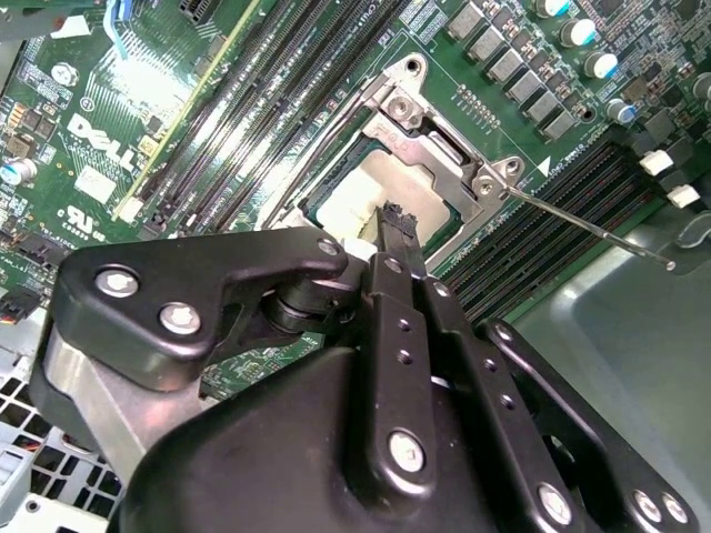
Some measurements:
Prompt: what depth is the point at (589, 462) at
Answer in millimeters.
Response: 91 millimeters.

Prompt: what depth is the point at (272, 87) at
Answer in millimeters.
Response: 156 millimeters.

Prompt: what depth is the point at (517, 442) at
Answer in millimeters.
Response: 74 millimeters.

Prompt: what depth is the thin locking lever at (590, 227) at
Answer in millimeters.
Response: 135 millimeters.

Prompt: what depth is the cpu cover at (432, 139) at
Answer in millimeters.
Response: 164 millimeters.

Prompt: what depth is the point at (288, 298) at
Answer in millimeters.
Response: 109 millimeters.

